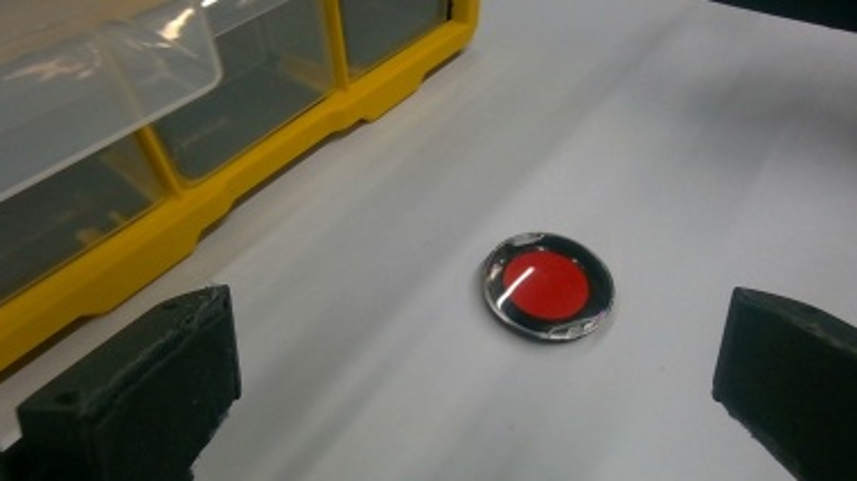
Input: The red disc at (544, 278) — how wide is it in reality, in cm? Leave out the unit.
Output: 4.1
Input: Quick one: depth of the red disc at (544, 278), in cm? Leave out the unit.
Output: 23.4
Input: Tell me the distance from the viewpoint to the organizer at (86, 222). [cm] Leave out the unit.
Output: 21.6
